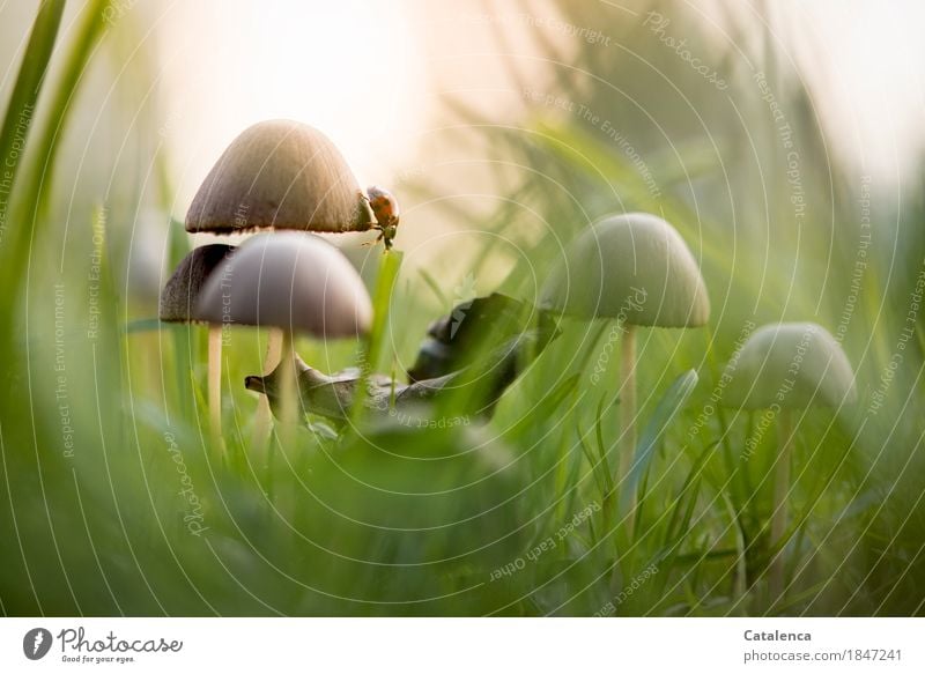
| distance from camera to the blade of grass located at 656,432 | 7 inches. |
